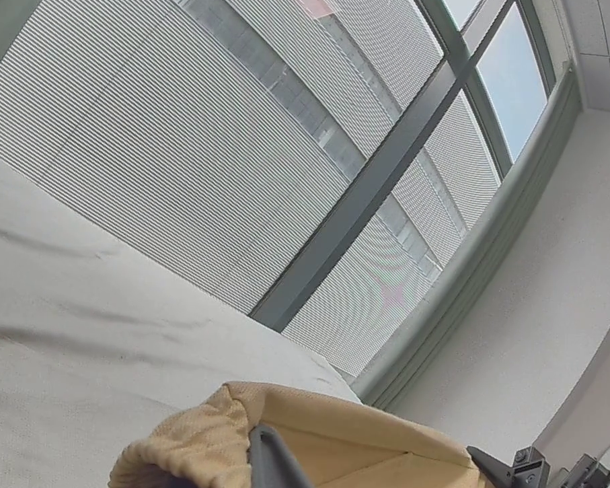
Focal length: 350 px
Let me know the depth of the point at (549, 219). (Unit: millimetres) 2147 millimetres or so.
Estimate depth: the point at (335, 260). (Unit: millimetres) Maybe 1525 millimetres.
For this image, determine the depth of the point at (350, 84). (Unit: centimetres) Somewhere near 142.0 centimetres.
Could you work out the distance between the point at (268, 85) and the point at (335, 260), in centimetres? Just about 76.6 centimetres.
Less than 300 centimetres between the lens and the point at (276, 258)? yes
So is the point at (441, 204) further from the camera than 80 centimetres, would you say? yes
